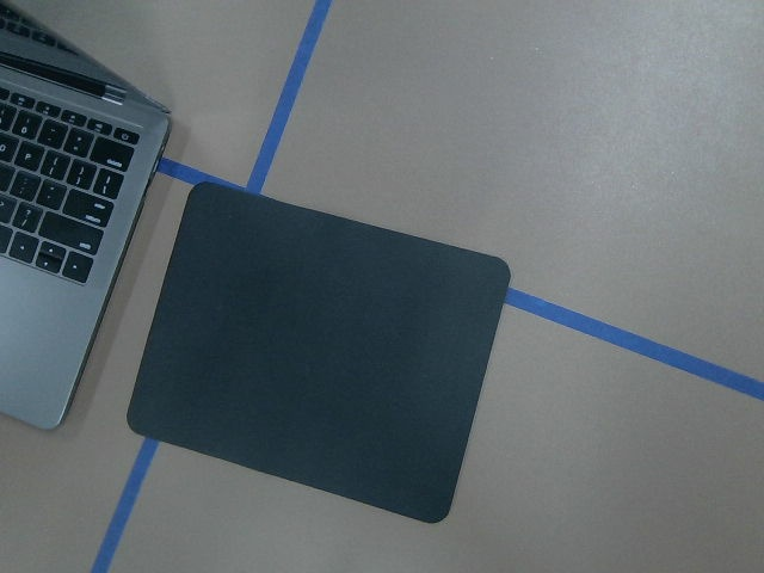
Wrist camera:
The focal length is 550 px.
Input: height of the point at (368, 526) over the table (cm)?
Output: 0.0 cm
